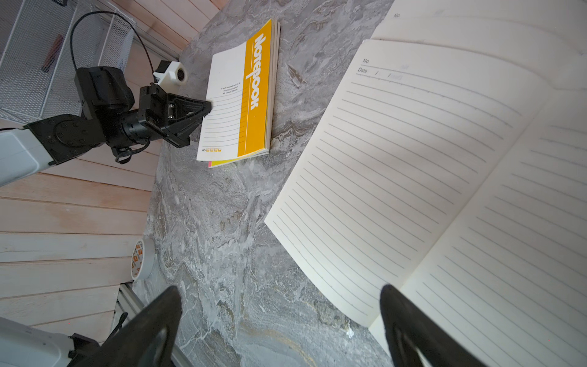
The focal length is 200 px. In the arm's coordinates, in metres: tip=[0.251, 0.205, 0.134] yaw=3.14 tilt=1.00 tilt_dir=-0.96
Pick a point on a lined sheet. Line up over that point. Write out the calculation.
Lined sheet: pixel (420, 124)
Spot straight below the gripper: (375, 274)
Gap right in the picture: about 0.055 m
Gap up in the picture: about 0.120 m
Picture right, in the arm's axes = (cos(yaw), sin(yaw)) = (cos(3.14), sin(3.14)) = (-1.000, 0.002)
Picture up, in the arm's axes = (-sin(yaw), cos(yaw)) = (-0.002, -1.000)
Move = gap right * picture right + gap up * picture up = 0.055 * (-1.000, 0.002) + 0.120 * (-0.002, -1.000) = (-0.055, -0.120) m
Goal = tip + move = (0.251, 0.205) + (-0.055, -0.120) = (0.196, 0.085) m
Length of the move = sqrt((-0.055)^2 + (-0.120)^2) = 0.132 m
Lined up before moving (within 0.02 m)? 0.132 >= 0.02, so no
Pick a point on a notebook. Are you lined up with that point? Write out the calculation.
Notebook: pixel (235, 134)
Spot straight below the gripper: (375, 274)
Gap right in the picture: about -0.188 m
Gap up in the picture: about 0.186 m
Picture right, in the arm's axes = (cos(yaw), sin(yaw)) = (cos(3.14), sin(3.14)) = (-1.000, 0.002)
Picture up, in the arm's axes = (-sin(yaw), cos(yaw)) = (-0.002, -1.000)
Move = gap right * picture right + gap up * picture up = -0.188 * (-1.000, 0.002) + 0.186 * (-0.002, -1.000) = (0.188, -0.186) m
Goal = tip + move = (0.251, 0.205) + (0.188, -0.186) = (0.439, 0.019) m
Length of the move = sqrt(0.188^2 + (-0.186)^2) = 0.264 m
Lined up (within 0.02 m)? 0.264 >= 0.02, so no
